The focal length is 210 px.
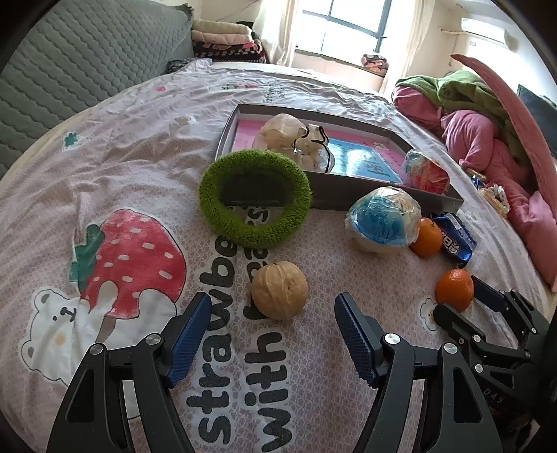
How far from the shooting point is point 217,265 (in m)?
0.135

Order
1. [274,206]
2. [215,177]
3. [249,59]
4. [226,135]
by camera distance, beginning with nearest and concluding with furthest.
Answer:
[215,177] → [274,206] → [226,135] → [249,59]

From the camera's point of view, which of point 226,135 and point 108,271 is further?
point 226,135

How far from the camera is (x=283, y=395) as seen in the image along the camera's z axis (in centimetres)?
9.1

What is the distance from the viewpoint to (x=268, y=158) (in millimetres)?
140

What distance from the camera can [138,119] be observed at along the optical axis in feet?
0.919

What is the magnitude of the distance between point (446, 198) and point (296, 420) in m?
0.261

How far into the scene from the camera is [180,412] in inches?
2.94

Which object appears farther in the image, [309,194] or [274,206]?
[274,206]

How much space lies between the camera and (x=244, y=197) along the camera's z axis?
17.3 cm

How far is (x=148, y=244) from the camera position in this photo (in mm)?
126

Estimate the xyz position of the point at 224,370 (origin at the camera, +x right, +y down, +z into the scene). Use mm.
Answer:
(-27, 70, 97)

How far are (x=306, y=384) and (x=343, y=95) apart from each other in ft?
2.665

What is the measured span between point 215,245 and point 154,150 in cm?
18.3

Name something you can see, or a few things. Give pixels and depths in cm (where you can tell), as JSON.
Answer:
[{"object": "walnut", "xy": [279, 291], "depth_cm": 11.2}, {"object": "green ring", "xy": [255, 198]}]

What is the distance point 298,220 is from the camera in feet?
0.469

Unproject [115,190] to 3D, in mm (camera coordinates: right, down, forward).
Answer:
(-153, -47, 160)

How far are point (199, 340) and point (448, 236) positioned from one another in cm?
22.5
